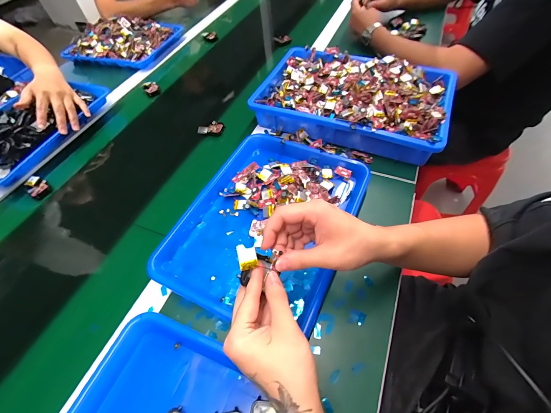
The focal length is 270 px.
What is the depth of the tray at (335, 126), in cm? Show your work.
Opposite edges: (247, 99), (448, 137)
True size ≈ 43.1 cm
Apparent size = √((448 - 247)² + (137 - 99)²) = 205 px
Distance from the camera = focal length · true size / apparent size = 270 · 43.1 / 205 = 56.8 cm
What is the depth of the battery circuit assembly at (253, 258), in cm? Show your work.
Opposite edges: (236, 246), (281, 254)
True size ≈ 4.8 cm
Apparent size = √((281 - 236)² + (254 - 246)²) = 46 px
Distance from the camera = focal length · true size / apparent size = 270 · 4.8 / 46 = 28.2 cm
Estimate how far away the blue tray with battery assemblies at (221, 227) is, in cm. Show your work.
Opposite edges: (292, 141), (225, 320)
True size ≈ 30.8 cm
Apparent size = √((292 - 225)² + (320 - 141)²) = 191 px
Distance from the camera = focal length · true size / apparent size = 270 · 30.8 / 191 = 43.5 cm
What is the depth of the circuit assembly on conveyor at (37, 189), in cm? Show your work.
Opposite edges: (29, 177), (45, 196)
True size ≈ 5.0 cm
Apparent size = √((45 - 29)² + (196 - 177)²) = 25 px
Distance from the camera = focal length · true size / apparent size = 270 · 5.0 / 25 = 54.0 cm
